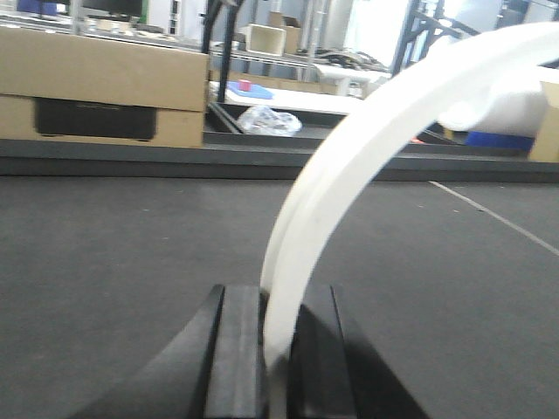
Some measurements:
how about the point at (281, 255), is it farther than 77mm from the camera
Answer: Yes.
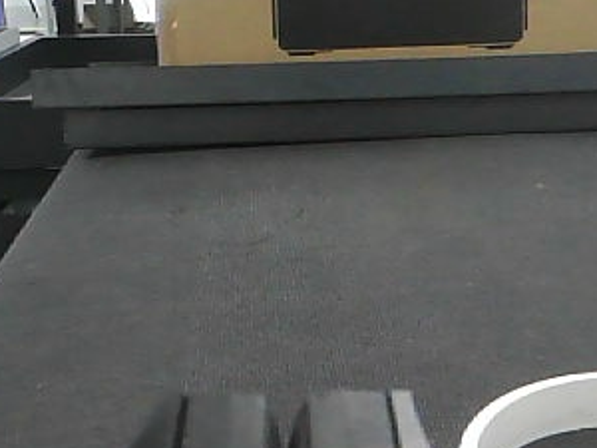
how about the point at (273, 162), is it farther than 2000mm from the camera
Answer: No.
